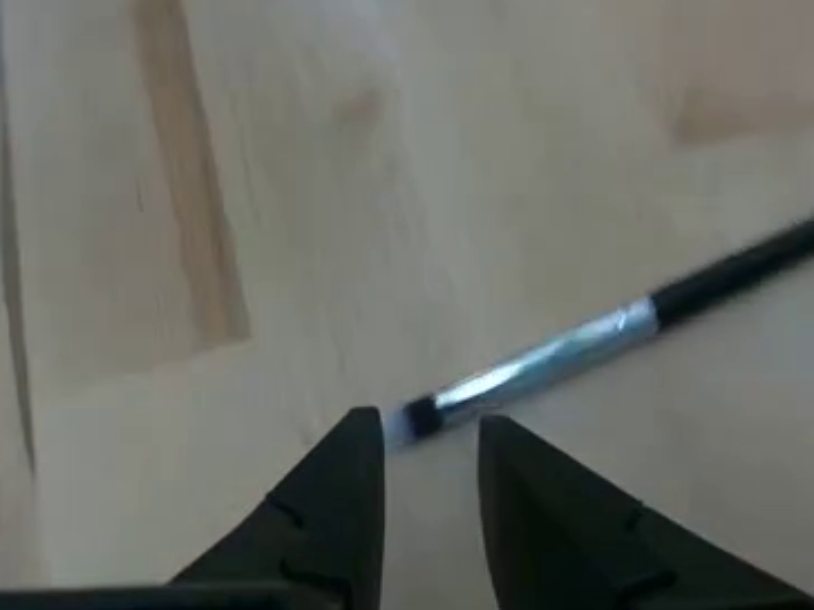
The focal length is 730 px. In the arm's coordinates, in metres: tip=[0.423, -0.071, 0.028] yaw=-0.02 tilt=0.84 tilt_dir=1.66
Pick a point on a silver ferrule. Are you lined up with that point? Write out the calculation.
Silver ferrule: pixel (627, 325)
Spot straight below the gripper: (443, 468)
Offset right in the picture ≈ 0.033 m
Offset up in the picture ≈ 0.023 m
Picture right, in the arm's axes = (cos(yaw), sin(yaw)) = (cos(-0.02), sin(-0.02)) = (1.000, -0.020)
Picture up, in the arm's axes = (-sin(yaw), cos(yaw)) = (0.020, 1.000)
Move = offset right * picture right + offset up * picture up = 0.033 * (1.000, -0.020) + 0.023 * (0.020, 1.000) = (0.033, 0.022) m
New position = tip + move = (0.423, -0.071) + (0.033, 0.022) = (0.456, -0.049) m
Distance to move = sqrt(0.033^2 + 0.022^2) = 0.040 m
Lined up (within 0.02 m)? 0.040 >= 0.02, so no
